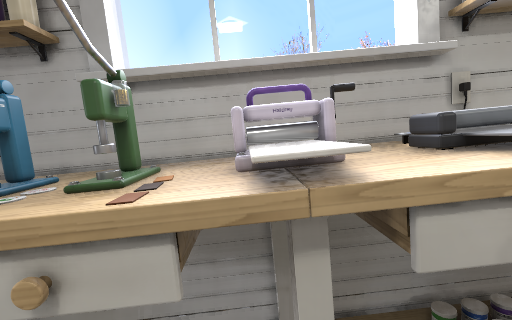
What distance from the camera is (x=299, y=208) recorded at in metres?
0.328

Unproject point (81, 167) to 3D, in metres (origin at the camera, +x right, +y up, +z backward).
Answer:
(-0.622, -0.027, -0.902)

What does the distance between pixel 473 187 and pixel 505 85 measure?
0.928m

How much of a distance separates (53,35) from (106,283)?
0.878m

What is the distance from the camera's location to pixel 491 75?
0.930 m

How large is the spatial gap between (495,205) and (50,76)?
1214 millimetres

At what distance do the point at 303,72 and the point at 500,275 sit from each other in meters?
1.126

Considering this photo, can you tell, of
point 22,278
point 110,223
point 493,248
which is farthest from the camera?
point 493,248

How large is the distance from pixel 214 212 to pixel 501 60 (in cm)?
120.6

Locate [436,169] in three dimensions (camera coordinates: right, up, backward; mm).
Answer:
(262, -14, -367)

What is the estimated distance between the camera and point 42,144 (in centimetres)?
88.9

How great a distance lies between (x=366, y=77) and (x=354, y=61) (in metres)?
0.074

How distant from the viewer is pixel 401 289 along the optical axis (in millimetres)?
1001

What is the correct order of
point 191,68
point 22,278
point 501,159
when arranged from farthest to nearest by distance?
point 191,68 → point 501,159 → point 22,278

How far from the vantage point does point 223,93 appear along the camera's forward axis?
897 mm

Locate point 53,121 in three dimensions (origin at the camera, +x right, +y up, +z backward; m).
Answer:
(-0.706, 0.134, -0.883)

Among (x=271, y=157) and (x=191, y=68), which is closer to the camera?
(x=271, y=157)

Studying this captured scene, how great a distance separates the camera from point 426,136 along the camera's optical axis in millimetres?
589

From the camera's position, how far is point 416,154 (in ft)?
1.760

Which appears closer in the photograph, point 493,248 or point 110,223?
point 110,223

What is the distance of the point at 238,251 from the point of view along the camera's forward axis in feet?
3.143

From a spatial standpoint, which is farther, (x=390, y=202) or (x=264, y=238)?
(x=264, y=238)

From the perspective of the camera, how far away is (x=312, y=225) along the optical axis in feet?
1.327
